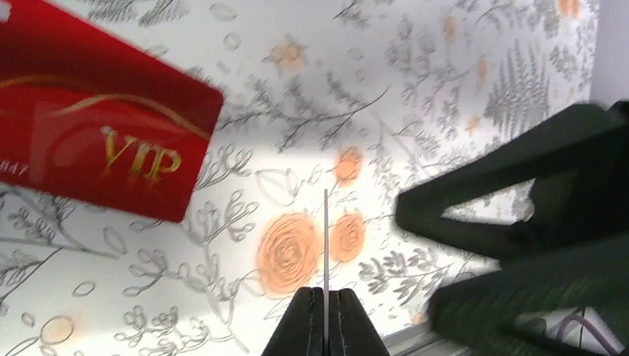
Pick the nearer of the surface at column 541, row 237 and the surface at column 87, row 17. Use a full sentence. -> Weighing the surface at column 541, row 237 against the surface at column 87, row 17 for camera distance, the nearer is the surface at column 87, row 17.
Which has the lower depth value, the surface at column 157, row 111 or the surface at column 60, row 80? Use a full sentence. -> Between the surface at column 157, row 111 and the surface at column 60, row 80, the one that comes first in depth is the surface at column 60, row 80.
Give the depth of the surface at column 537, row 333 relative to the camera. Give it in cm. Use a full sentence. -> The range from the camera to the surface at column 537, row 333 is 10.6 centimeters.
Where along the depth axis is the surface at column 167, row 234, counting from the camera? Give it in cm. Use a full sentence. -> Along the camera's viewing axis, the surface at column 167, row 234 is 15.2 centimeters out.
Distance of the surface at column 8, row 190 from the lens? Give it in cm. Use a full sentence. -> The surface at column 8, row 190 is at a depth of 11.7 centimeters.
